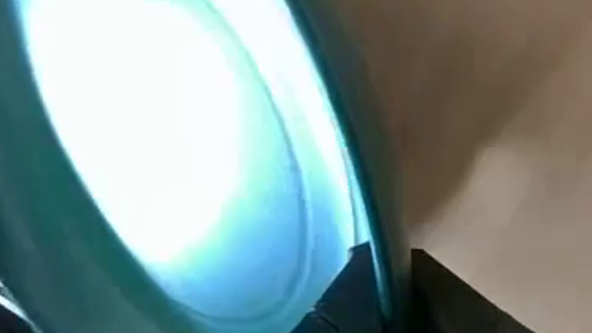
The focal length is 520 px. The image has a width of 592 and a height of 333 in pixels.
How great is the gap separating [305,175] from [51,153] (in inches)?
4.06

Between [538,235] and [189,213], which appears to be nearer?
[538,235]

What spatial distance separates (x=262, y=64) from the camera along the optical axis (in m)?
0.127

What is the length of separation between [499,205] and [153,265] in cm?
12.1

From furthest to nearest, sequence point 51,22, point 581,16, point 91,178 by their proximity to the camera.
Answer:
point 91,178 > point 51,22 > point 581,16

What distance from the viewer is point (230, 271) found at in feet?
0.547

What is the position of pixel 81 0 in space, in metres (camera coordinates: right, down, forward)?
(-0.059, -0.046, 0.151)

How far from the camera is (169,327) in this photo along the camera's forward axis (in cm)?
18.5

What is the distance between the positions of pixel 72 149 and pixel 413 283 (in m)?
0.140

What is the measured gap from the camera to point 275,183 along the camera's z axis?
142mm

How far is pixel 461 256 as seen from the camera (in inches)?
5.69

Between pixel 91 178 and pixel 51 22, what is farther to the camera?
pixel 91 178

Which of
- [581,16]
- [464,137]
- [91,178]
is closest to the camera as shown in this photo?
[581,16]

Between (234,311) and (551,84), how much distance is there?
118 millimetres

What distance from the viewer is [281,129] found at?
0.434 feet

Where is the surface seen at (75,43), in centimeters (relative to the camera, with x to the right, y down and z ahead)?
(-6.5, -3.6, 16.1)

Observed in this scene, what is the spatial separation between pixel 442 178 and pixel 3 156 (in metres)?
0.150

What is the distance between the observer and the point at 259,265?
0.518ft

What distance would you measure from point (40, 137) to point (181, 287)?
7.1 centimetres

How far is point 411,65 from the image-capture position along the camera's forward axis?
12.6cm

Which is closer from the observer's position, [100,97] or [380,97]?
[380,97]

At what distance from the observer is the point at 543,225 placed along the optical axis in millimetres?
130

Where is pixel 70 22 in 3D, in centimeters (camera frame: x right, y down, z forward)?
(-6.5, -4.2, 15.8)
